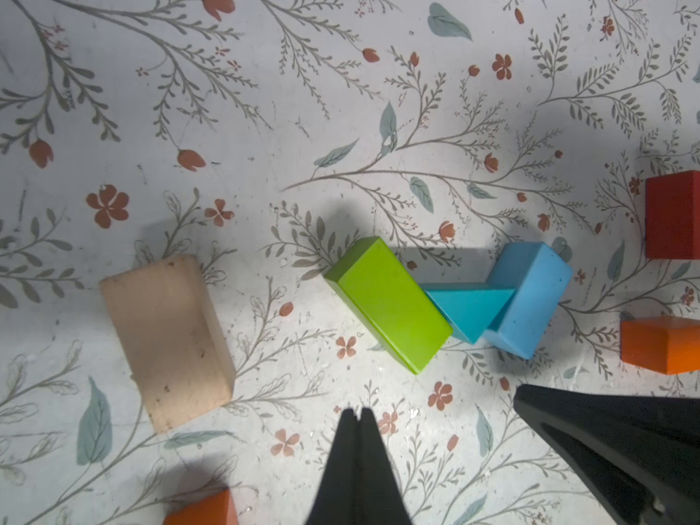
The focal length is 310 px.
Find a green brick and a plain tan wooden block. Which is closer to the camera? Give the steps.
Green brick: pixel (369, 277), depth ≈ 14.3 cm
Plain tan wooden block: pixel (163, 316), depth ≈ 11.7 cm
Comparison: 11.7 < 14.3
Closer: plain tan wooden block
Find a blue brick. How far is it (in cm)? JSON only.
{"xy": [529, 270], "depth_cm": 17.1}
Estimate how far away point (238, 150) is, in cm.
15.1
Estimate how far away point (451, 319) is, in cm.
15.6
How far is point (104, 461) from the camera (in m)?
0.135
